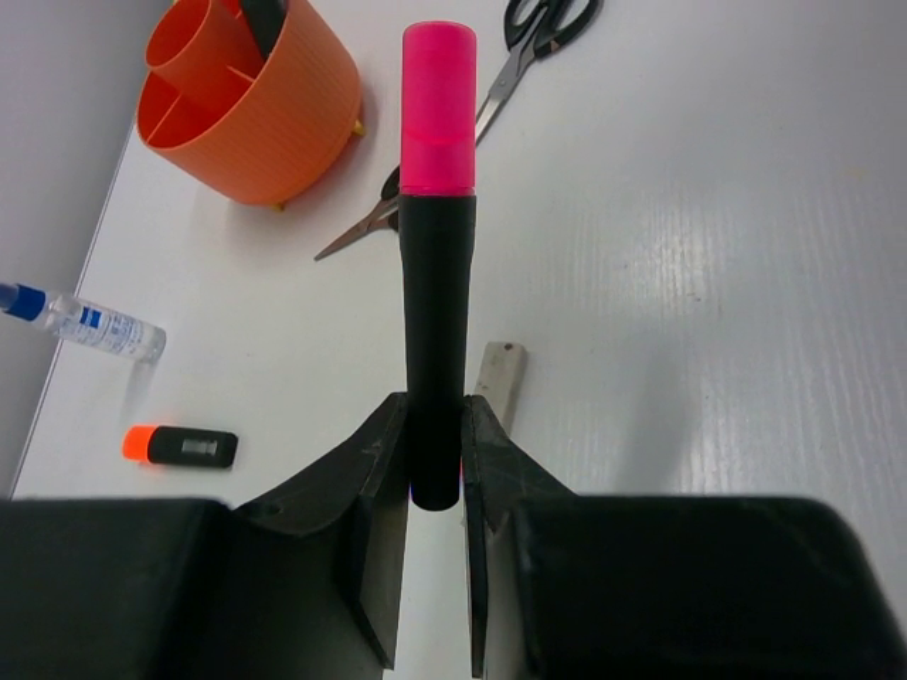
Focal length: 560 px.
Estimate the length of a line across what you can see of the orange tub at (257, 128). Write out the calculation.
Actual span ≈ 16.3 cm
Edge pixels: (139, 102), (360, 102)
Apparent span = 360 - 139 = 221 px
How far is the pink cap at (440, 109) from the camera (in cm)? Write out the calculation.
Actual span ≈ 1.4 cm
Edge pixels: (403, 109), (475, 109)
Apparent span = 475 - 403 = 72 px
Depth = focal length × actual span / apparent span = 560 × 1.4 / 72 = 10.9 cm
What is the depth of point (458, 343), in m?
0.121
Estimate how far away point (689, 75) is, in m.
0.296
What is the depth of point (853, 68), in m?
0.255
